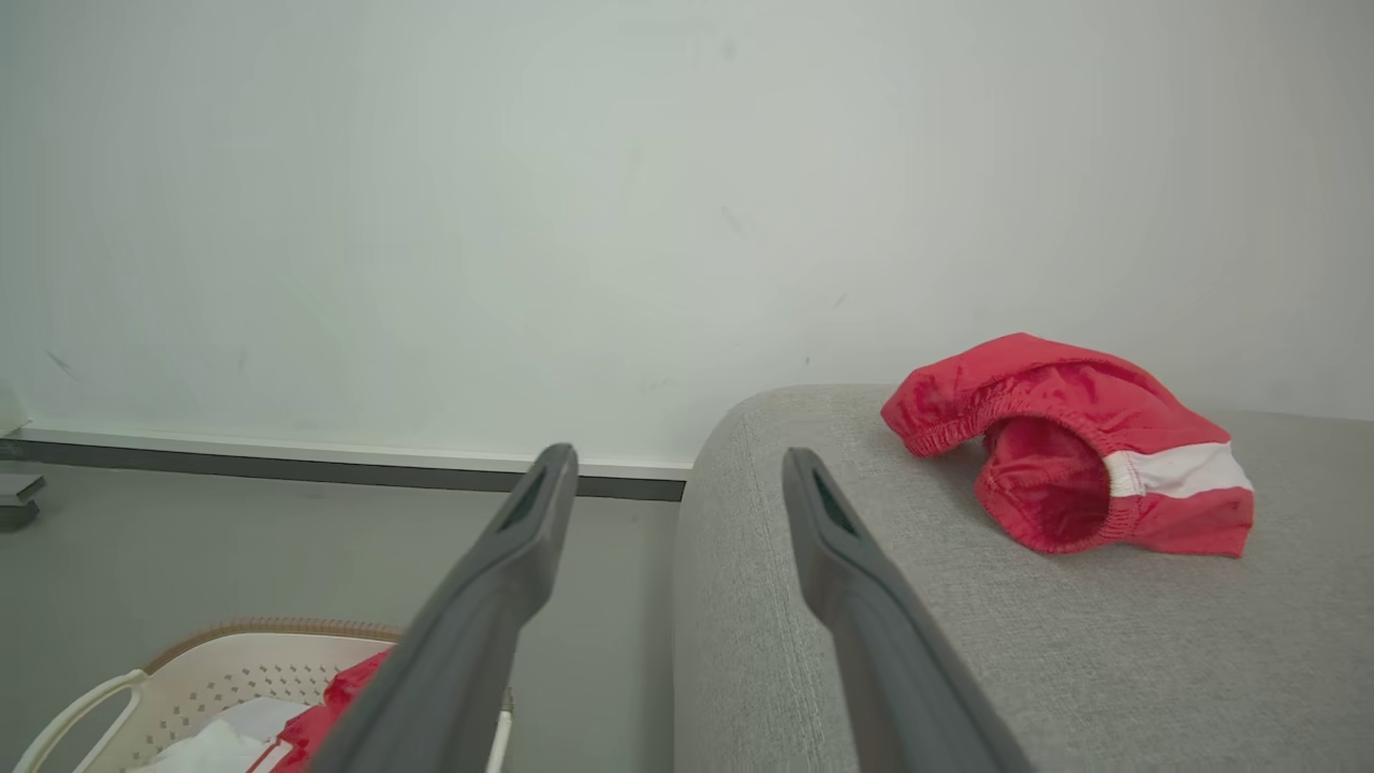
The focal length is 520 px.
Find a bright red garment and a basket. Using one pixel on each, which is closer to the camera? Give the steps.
Bright red garment: at (1113, 470), depth ≈ 24.0 cm
Basket: at (264, 656), depth ≈ 43.9 cm
Depths: 24.0 < 43.9
Answer: bright red garment
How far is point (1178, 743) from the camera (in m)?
0.19
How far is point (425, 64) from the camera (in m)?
0.52
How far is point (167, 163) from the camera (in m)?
0.56
